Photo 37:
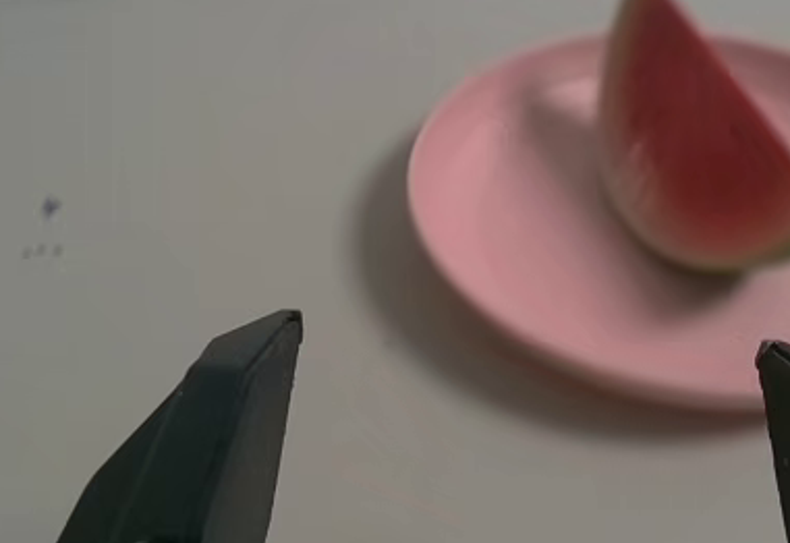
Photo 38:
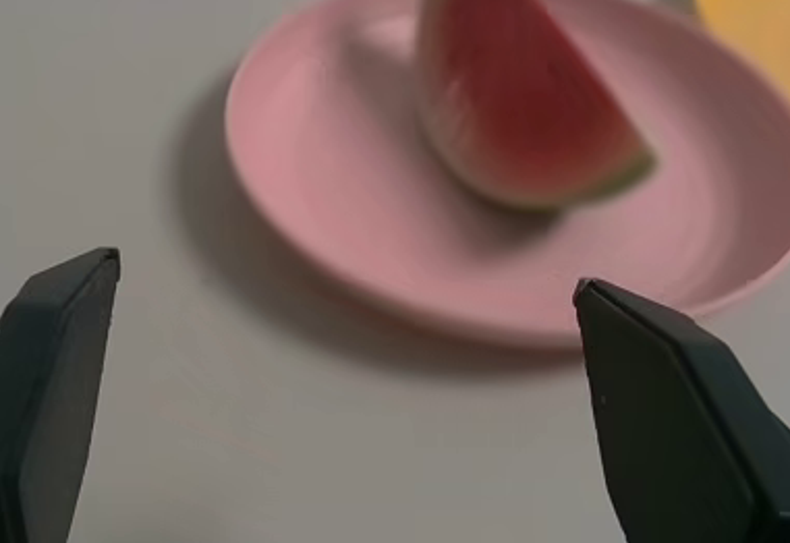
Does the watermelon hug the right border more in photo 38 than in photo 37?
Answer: no
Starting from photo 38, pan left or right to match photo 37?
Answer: left
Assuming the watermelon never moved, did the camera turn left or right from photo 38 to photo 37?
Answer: left
